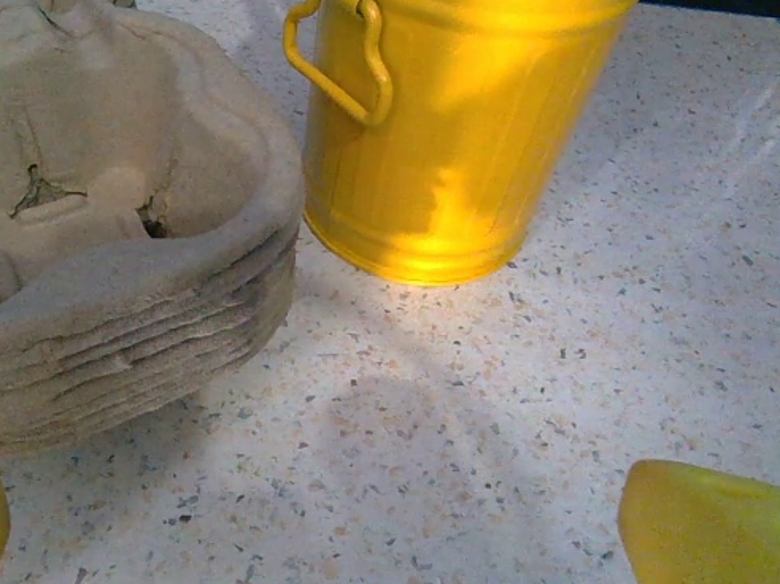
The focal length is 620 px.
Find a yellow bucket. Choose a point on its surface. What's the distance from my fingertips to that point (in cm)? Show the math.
Where the fingertips would meet: at (311, 495), depth ≈ 9.3 cm
Yellow bucket: at (475, 100), depth ≈ 16.3 cm
Ahead = object depth - fingertip depth = 16.3 - 9.3 = 7.0 cm
Right of the fingertips ≈ 4.4 cm
Down from the fingertips ≈ -7.8 cm
Straight-line distance = √(ahead² + right² + down²) = √(7.0² + 4.4² + (-7.8)²) = 11.4 cm
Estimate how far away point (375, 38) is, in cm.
15.5
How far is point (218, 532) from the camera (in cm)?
15.9
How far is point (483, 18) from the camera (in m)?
0.146
